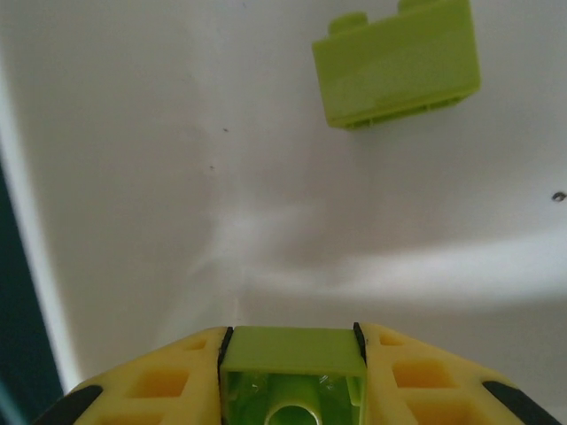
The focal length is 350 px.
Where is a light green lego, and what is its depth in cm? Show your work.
Pixel: (406, 64)
Endpoints: (319, 79), (474, 41)
Apparent span = sqrt((474 - 319)^2 + (79 - 41)^2) = 160 px
Real span: about 3.1 cm
Depth = focal length * real span / apparent span = 350 * 3.1 / 160 = 6.8 cm
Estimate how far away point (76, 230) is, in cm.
14.0
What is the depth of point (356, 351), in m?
0.075
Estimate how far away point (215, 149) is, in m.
0.117
